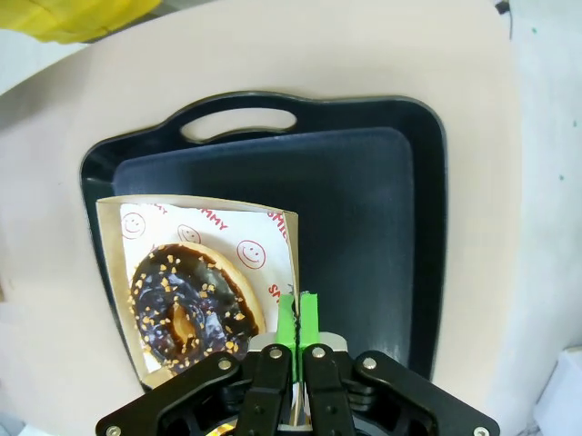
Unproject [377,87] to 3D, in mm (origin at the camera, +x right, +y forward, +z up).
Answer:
(63, 223, 101)

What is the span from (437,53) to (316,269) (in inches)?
7.68

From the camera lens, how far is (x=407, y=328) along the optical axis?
0.27 metres

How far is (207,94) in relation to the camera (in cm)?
23.8

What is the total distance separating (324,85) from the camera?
8.94 inches

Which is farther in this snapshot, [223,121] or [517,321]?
[517,321]

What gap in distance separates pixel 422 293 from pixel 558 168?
1.24 meters

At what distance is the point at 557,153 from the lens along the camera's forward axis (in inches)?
38.48

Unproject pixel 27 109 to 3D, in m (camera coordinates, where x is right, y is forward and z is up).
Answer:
(-0.285, 0.258, 0.125)

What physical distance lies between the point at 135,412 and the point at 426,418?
0.08m

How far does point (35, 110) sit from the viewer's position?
0.845 ft

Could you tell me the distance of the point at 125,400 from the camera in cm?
34.8

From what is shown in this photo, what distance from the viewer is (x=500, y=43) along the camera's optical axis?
19.8cm

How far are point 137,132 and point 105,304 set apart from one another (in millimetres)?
193

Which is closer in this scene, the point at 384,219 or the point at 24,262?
the point at 384,219

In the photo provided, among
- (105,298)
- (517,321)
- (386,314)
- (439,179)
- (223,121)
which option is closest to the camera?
(439,179)

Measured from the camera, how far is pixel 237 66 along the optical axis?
0.755ft

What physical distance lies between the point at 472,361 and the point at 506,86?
254mm

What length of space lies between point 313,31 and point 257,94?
2.92 inches

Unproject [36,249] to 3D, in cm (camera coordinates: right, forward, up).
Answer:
(-29.5, 30.1, -2.8)

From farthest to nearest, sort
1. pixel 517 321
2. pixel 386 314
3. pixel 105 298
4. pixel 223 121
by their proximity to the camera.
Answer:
1. pixel 517 321
2. pixel 105 298
3. pixel 386 314
4. pixel 223 121

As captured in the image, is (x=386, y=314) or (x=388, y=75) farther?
(x=386, y=314)

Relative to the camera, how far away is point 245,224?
0.513ft
